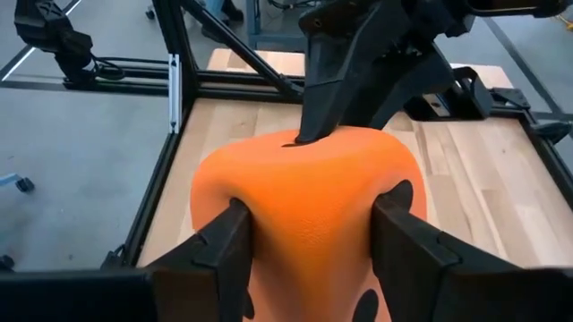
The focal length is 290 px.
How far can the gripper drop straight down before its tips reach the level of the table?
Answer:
34.0cm.
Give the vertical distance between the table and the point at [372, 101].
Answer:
34.0cm.
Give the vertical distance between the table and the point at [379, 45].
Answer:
35.9cm.
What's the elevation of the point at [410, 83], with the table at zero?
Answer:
34.7cm.
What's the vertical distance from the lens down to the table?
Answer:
44.0cm.
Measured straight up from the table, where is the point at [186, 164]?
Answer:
0.0cm.
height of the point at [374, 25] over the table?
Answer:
36.5cm.
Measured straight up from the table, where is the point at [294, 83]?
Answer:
1.5cm.
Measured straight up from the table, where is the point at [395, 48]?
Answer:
35.5cm.
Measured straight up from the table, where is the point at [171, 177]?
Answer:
0.0cm.
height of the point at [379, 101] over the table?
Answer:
34.2cm.
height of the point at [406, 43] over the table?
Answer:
35.5cm.
